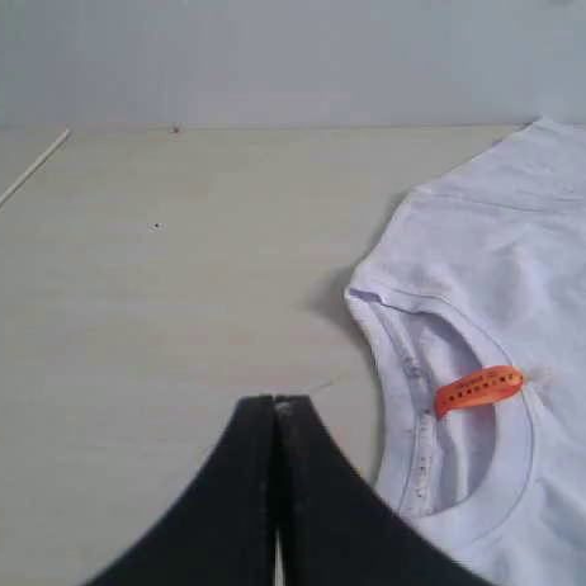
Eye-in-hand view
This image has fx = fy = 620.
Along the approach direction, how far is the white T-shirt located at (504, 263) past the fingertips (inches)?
I'd say 12.6 in.
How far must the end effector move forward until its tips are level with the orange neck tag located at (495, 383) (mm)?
About 194 mm.
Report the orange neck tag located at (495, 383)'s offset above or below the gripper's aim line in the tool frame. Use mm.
You'd move 100 mm down.
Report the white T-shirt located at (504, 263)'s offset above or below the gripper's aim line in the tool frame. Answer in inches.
You'd move 3.0 in down.
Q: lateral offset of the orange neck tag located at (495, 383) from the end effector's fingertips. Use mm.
Approximately 121 mm right.
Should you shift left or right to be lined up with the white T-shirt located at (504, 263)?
Should be right.
